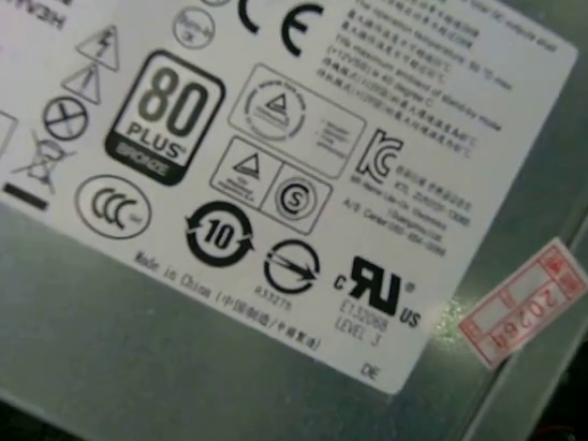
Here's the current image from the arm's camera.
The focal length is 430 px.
- To slip past the grey metal housing without contact, should the gripper travel along the right or left part of the frame?
- Right.
- In which direction, right or left, would the grey metal housing travel across the frame if it were taken away from the middle?
- Left.
